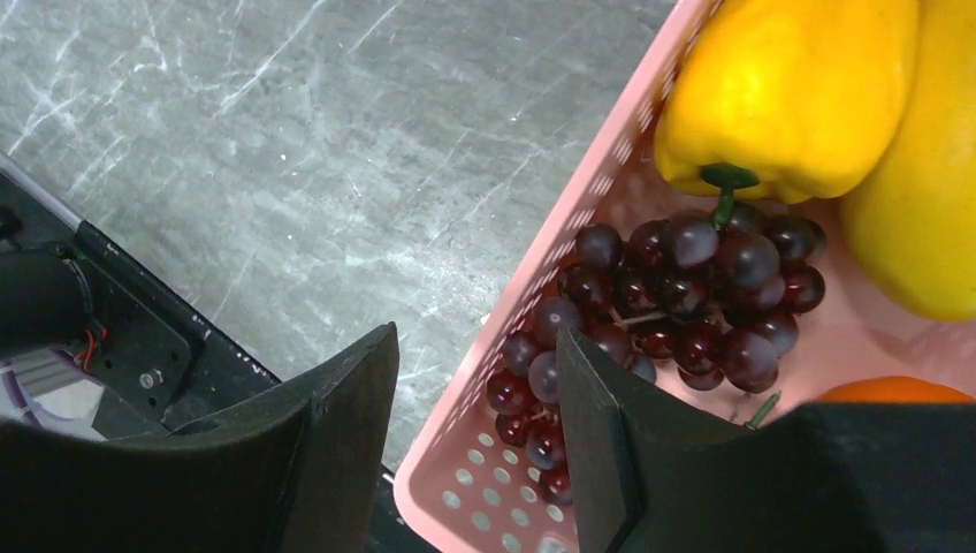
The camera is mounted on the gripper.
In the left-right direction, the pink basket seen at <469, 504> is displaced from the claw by 0.6cm to the left.
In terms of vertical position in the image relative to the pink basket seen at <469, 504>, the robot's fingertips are further up.
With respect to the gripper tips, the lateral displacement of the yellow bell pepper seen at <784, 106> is 9.2cm to the right.
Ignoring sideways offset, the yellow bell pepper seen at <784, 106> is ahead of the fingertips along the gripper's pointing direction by 5.4cm.
